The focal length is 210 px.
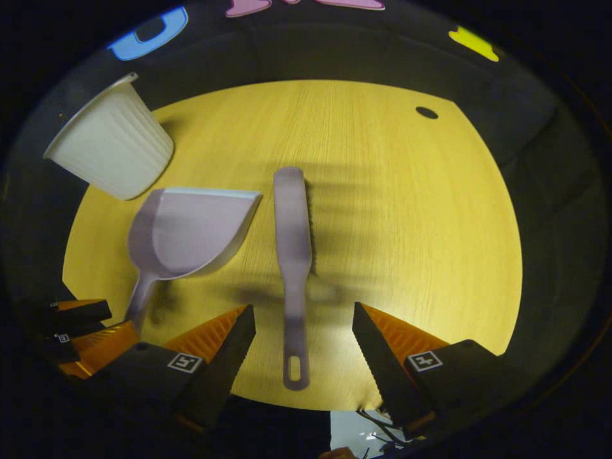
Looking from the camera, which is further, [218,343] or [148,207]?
[148,207]

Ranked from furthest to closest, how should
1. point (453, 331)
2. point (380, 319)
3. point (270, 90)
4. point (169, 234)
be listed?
point (270, 90), point (169, 234), point (453, 331), point (380, 319)

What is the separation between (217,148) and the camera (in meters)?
0.293

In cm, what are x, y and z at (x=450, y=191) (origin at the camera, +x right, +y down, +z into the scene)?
(20.6, -6.2, 23.3)

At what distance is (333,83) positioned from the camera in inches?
13.84

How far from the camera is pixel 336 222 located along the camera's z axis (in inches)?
9.04

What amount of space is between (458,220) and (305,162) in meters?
0.228

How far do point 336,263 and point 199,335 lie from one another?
0.509 ft

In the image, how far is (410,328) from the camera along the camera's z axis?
104 millimetres

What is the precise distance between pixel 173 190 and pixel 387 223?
31.5 cm

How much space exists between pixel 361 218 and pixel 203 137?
1.058 ft

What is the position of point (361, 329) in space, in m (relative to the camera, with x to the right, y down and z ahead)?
(0.040, 0.080, 0.124)

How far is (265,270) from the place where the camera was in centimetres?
21.6

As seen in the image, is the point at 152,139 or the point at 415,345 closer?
the point at 415,345

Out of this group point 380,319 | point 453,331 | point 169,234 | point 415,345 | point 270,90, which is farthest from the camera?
point 270,90

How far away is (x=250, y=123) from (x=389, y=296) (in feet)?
1.208

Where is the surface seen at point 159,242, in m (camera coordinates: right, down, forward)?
(-0.210, 0.020, 0.239)

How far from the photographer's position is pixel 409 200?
233mm

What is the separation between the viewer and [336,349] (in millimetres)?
180

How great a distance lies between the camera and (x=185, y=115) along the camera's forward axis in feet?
1.175

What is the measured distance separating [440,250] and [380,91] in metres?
0.395

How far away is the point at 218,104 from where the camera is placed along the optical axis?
1.171 ft

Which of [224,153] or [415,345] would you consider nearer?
[415,345]
